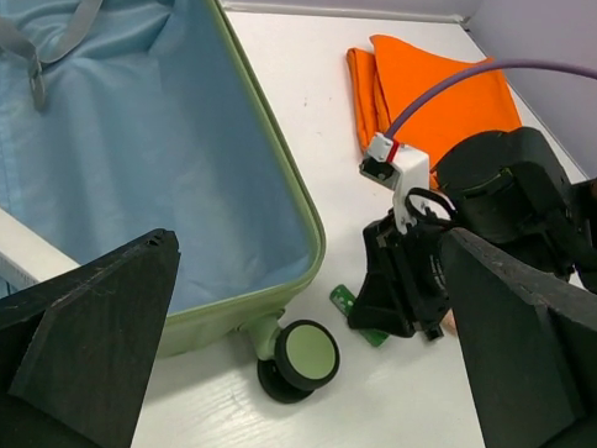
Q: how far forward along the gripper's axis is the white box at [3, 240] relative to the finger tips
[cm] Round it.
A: 11 centimeters forward.
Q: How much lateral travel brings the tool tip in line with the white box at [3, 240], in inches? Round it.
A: That's 9 inches left.
